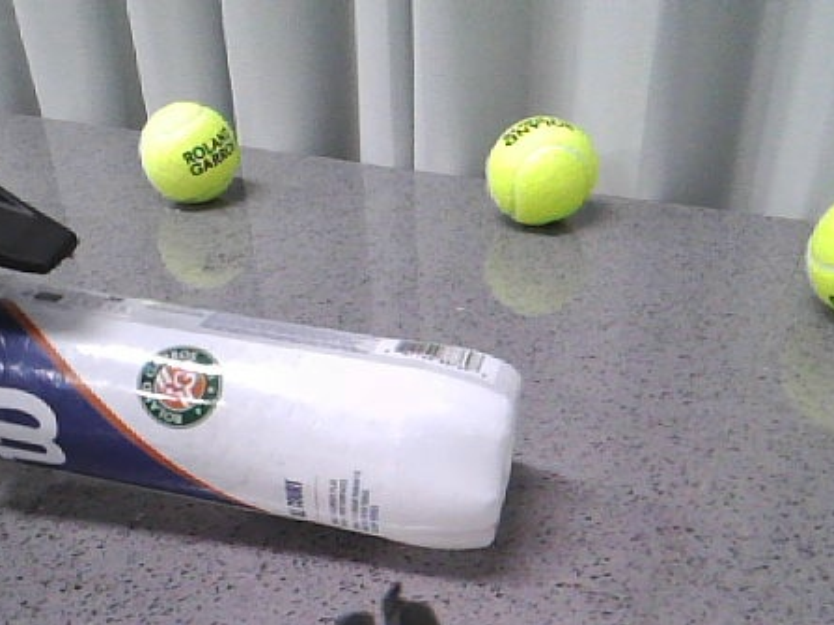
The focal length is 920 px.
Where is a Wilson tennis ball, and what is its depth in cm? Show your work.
Location: (543, 163)
Edges: (511, 217), (569, 124)
Size in the image = sqrt((569 - 511)^2 + (217 - 124)^2) = 110 px
Real size ≈ 6.6 cm
Depth = focal length * real size / size in the image = 920 * 6.6 / 110 = 55.2 cm
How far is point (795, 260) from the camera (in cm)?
54.8
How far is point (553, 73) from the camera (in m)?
0.642
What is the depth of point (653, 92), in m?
0.601
